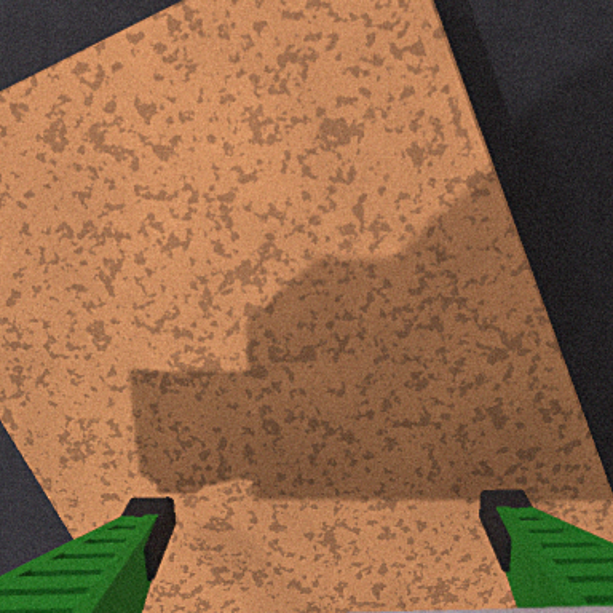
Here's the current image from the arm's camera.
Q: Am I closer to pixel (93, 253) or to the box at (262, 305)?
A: the box at (262, 305)
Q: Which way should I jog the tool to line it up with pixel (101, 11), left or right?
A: left
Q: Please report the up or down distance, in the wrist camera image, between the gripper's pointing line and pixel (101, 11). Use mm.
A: up: 111mm
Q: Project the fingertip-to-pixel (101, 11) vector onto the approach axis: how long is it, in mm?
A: 37mm
